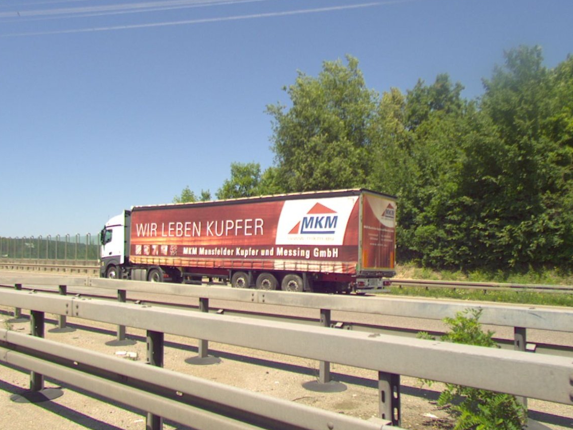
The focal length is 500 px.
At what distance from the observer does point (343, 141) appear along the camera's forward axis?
3073cm

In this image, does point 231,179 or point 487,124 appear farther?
point 231,179

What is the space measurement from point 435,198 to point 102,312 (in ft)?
39.0

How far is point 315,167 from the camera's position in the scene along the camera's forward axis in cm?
3071

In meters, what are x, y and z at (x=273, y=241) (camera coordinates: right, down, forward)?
(-0.50, 0.99, 19.52)

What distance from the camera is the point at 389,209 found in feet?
54.3

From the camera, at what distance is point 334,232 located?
1776 centimetres

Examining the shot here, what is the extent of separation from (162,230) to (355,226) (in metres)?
10.6

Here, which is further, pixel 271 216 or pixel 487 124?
pixel 487 124

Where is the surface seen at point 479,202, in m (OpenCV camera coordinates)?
(9.70, -0.59, 26.08)

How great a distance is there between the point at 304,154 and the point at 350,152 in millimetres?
2845

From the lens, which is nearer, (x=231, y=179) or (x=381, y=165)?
(x=381, y=165)

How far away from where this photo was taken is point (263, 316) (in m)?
12.8

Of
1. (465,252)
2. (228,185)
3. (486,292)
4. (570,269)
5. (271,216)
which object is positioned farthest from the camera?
(228,185)

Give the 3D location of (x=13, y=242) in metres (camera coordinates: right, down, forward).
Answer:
(-30.94, 3.04, 55.60)

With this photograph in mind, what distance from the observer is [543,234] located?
2454 centimetres

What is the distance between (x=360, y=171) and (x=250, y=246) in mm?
13047

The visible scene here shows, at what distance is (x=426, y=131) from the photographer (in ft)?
122

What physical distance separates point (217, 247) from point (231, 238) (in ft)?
3.11

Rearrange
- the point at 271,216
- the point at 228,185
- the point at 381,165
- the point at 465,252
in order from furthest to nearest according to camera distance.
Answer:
the point at 228,185 → the point at 381,165 → the point at 465,252 → the point at 271,216

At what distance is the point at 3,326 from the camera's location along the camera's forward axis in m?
9.57

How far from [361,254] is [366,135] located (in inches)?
658

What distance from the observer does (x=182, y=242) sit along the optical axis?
2287 cm
